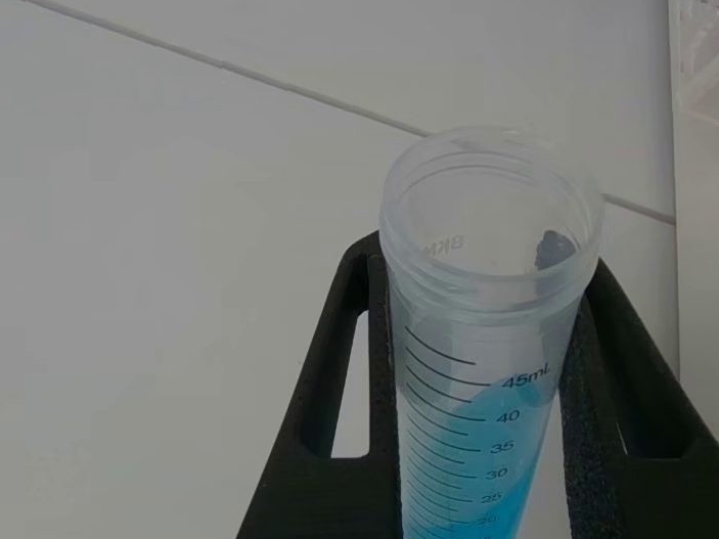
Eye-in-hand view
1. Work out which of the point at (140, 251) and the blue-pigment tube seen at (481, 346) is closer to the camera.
blue-pigment tube seen at (481, 346)
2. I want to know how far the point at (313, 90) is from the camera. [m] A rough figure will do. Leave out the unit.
0.41
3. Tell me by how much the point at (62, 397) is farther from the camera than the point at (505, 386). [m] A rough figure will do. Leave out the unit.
0.19
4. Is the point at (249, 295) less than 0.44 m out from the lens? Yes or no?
yes
